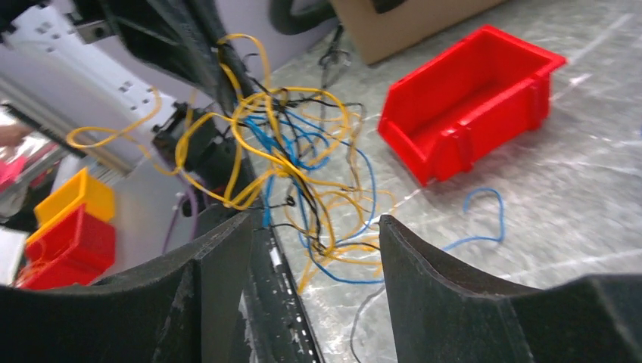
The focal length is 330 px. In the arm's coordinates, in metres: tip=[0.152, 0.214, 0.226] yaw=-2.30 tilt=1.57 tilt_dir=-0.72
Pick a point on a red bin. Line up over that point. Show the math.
Red bin: pixel (475, 86)
Where the gripper would land: (427, 339)
Error right in the picture ~ 0.126 m
Error up in the picture ~ 0.303 m
Picture right, in the arm's axes = (cos(yaw), sin(yaw)) = (cos(-2.30), sin(-2.30)) = (-0.666, -0.746)
Picture up, in the arm's axes = (-sin(yaw), cos(yaw)) = (0.746, -0.666)
Move = error right * picture right + error up * picture up = 0.126 * (-0.666, -0.746) + 0.303 * (0.746, -0.666) = (0.142, -0.296) m
Target = tip + move = (0.152, 0.214) + (0.142, -0.296) = (0.294, -0.082) m
Length of the move = sqrt(0.142**2 + (-0.296)**2) = 0.328 m
Lined up before the move (within 0.02 m)? 0.328 >= 0.02, so no
